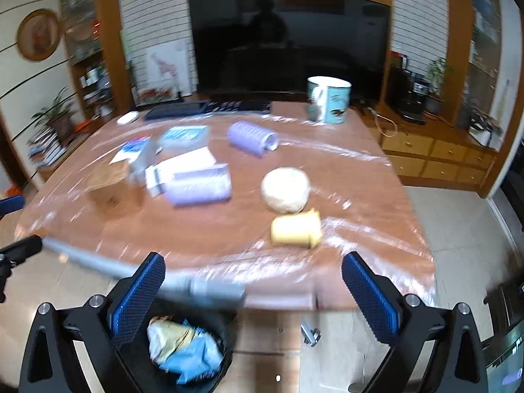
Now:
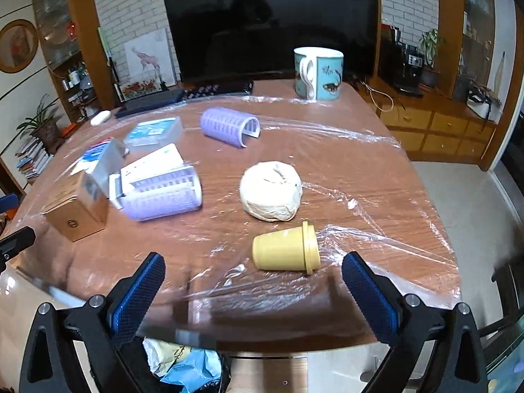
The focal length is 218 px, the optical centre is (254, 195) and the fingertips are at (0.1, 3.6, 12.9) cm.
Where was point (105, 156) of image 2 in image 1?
[145, 150]
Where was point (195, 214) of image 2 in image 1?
[224, 203]
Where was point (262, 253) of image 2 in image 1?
[279, 229]
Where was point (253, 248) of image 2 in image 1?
[272, 226]
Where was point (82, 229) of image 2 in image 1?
[120, 209]
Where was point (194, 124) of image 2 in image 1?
[220, 134]
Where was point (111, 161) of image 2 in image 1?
[148, 155]
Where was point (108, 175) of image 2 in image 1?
[146, 167]
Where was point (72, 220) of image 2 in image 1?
[112, 200]
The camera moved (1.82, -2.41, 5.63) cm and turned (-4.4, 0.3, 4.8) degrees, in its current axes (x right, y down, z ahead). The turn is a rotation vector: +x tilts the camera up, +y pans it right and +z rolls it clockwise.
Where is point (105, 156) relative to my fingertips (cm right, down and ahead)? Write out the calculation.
Match in image 1: (145, 150)
Lens distortion: too large to triangulate
Depth ~ 22.5 cm
Right of the camera ~ -18.8 cm
Down from the camera ~ -4.9 cm
Offset = (right, down, depth) - fingertips = (-18.8, -4.9, 22.5) - (0.1, 3.6, 12.9) = (-18.9, -8.5, 9.6) cm
Between the fingers? no
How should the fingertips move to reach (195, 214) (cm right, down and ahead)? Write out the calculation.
Match in image 1: (224, 203)
Lens distortion: too large to triangulate
Depth ~ 19.8 cm
Right of the camera ~ -5.6 cm
Down from the camera ~ 1.8 cm
Offset = (right, down, depth) - fingertips = (-5.6, 1.8, 19.8) - (0.1, 3.6, 12.9) = (-5.7, -1.8, 6.9) cm
Between the fingers? no
